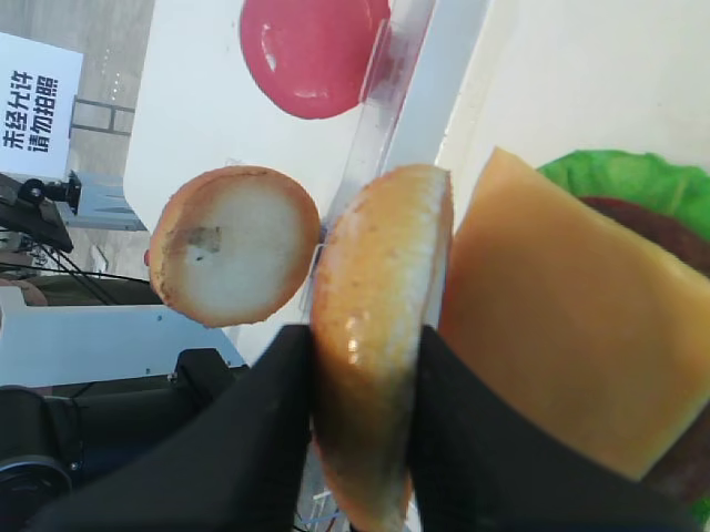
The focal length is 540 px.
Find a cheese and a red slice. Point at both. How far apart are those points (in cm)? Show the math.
Cheese: pixel (566, 345), depth: about 15.3 cm
Red slice: pixel (315, 50), depth: about 26.5 cm
Gap across the image: about 14.7 cm
Depth gap = 26.5 - 15.3 = 11.2 cm
Distance = sqrt(gap across the image^2 + depth gap^2) = sqrt(14.7^2 + 11.2^2) = 18.5 cm
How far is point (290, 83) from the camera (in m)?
0.266
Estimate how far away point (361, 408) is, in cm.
10.7
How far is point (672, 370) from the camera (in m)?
0.133
